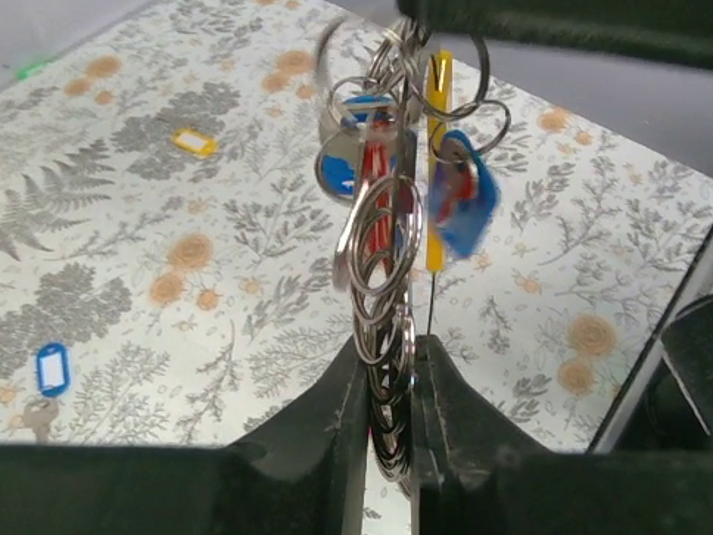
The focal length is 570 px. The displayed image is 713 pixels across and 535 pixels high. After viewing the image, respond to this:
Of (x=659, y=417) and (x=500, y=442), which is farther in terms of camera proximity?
(x=659, y=417)

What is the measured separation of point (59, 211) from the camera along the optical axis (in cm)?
56.4

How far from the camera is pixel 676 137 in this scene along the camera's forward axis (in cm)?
60.0

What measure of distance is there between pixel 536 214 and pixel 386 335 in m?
0.458

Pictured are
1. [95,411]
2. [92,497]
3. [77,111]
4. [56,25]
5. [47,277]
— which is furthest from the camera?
[56,25]

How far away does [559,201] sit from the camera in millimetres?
542

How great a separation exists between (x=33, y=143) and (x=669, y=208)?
646 mm

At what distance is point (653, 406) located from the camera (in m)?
0.402

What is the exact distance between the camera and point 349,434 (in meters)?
0.087

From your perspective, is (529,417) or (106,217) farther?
(106,217)

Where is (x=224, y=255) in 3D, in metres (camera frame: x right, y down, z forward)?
(-0.117, -0.010, 0.524)

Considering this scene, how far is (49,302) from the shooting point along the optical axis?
50.6cm

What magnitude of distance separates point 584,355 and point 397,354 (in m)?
0.384

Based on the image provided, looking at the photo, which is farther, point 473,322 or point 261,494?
point 473,322

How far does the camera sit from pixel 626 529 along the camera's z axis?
29mm

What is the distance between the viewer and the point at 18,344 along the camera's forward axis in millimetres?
484

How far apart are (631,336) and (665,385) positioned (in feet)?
0.215

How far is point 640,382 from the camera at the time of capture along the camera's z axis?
433 millimetres

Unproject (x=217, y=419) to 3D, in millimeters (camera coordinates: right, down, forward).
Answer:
(-104, 114, 438)

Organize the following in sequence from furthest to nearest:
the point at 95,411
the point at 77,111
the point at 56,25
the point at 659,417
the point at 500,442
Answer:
the point at 56,25 > the point at 77,111 > the point at 95,411 > the point at 659,417 > the point at 500,442

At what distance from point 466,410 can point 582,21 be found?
6.2cm

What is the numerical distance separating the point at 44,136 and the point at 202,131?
0.539 feet

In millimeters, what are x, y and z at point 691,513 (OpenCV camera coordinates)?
(18, 14, 30)
